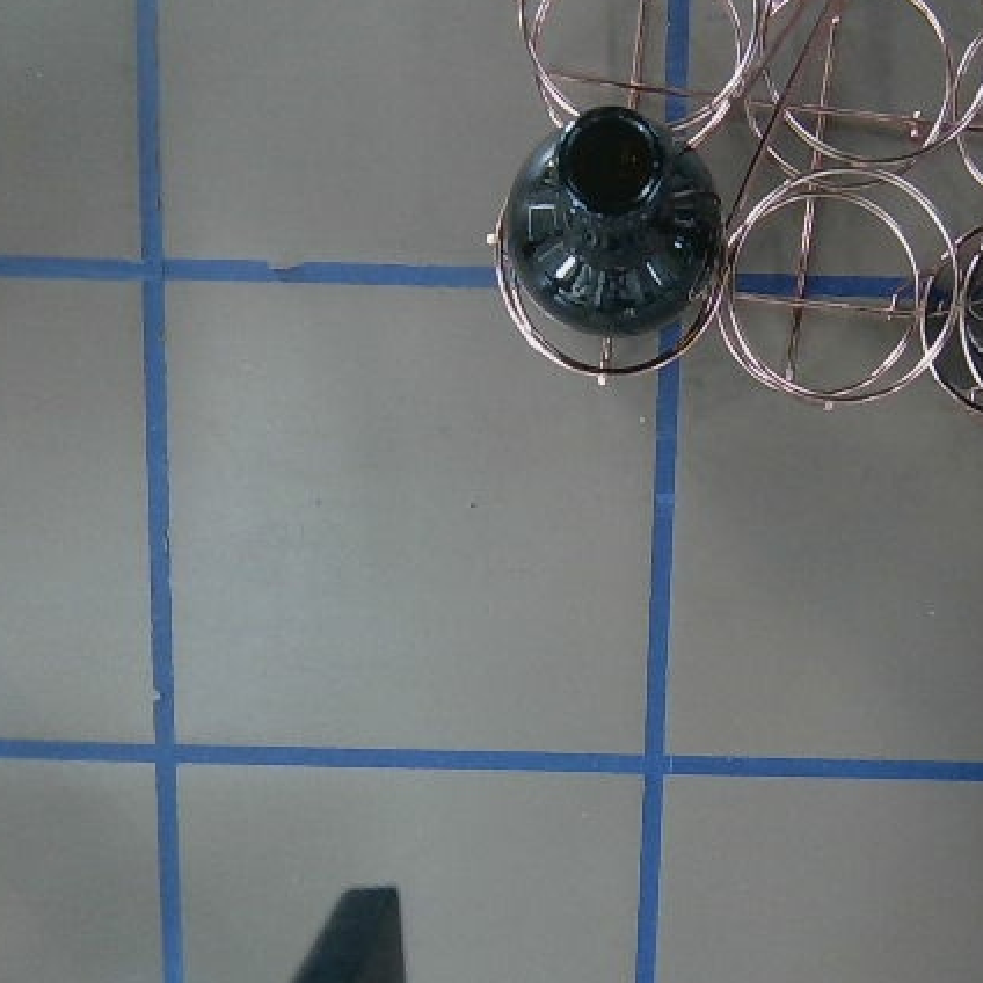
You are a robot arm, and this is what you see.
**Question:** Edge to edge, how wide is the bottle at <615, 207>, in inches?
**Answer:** 2.7 in

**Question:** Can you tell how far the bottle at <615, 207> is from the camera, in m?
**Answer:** 0.253 m

